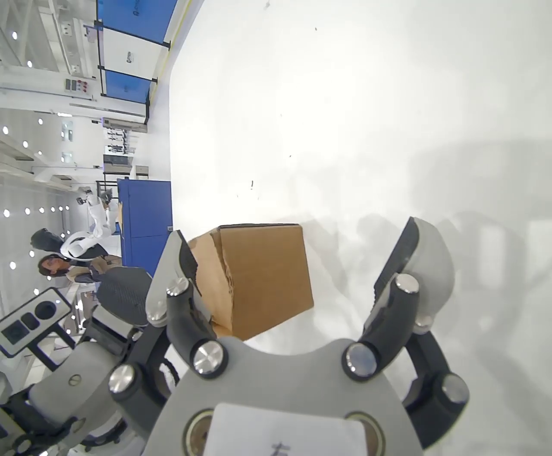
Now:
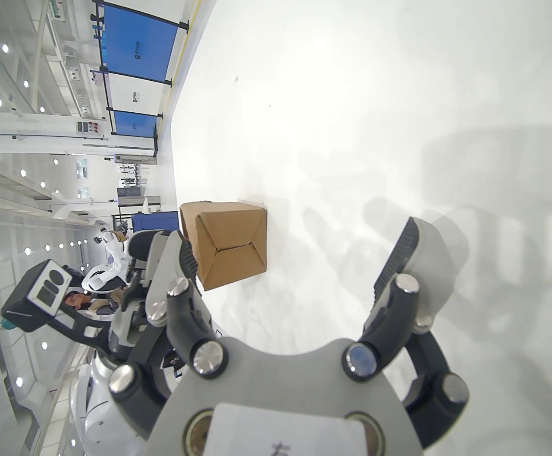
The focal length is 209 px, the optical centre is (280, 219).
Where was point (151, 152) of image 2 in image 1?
[141, 119]
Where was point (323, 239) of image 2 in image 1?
[382, 194]
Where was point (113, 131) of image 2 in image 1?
[102, 92]
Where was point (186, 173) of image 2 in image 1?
[184, 131]
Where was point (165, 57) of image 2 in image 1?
[166, 16]
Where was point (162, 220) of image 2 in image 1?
[151, 189]
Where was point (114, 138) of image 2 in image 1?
[103, 100]
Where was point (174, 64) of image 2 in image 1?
[175, 26]
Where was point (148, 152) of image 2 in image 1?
[139, 118]
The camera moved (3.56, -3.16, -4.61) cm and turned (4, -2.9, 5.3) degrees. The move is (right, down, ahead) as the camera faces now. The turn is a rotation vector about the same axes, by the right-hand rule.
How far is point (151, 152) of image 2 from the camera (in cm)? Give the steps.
Same point in image 1: (141, 119)
Lens distortion: too large to triangulate
Depth ≈ 489.0 cm
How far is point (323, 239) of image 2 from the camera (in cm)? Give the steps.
Same point in image 1: (382, 194)
Lens distortion: small
Without the rotation = (382, 194) rotated by (-4, 2.9, -5.3) degrees = (392, 198)
Parallax in x = 392 - 323 = 69 px
Pixels from centre = 392 - 280 = 112 px
Depth = (focal length * move right - pixels from centre * move ahead) / parallax = (209 * 3.56 - 112 * (-4.61)) / 69 = (744.04 - (-516.32)) / 69 = 1260.36 / 69 = 18.3 cm
